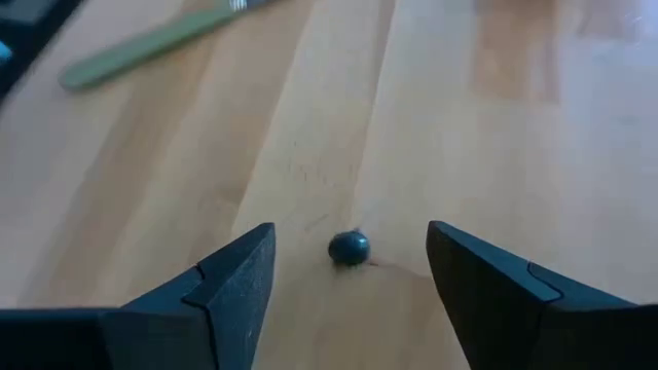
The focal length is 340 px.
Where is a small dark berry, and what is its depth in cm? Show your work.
Location: (349, 247)
Edges: (328, 250), (369, 245)
Size in pixels = √((369 − 328)² + (250 − 245)²) = 41 px
Real size ≈ 1.6 cm
Depth = focal length × real size / size in pixels = 340 × 1.6 / 41 = 13.3 cm
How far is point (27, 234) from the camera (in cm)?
14.0
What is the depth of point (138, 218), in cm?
14.1
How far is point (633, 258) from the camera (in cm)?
12.5
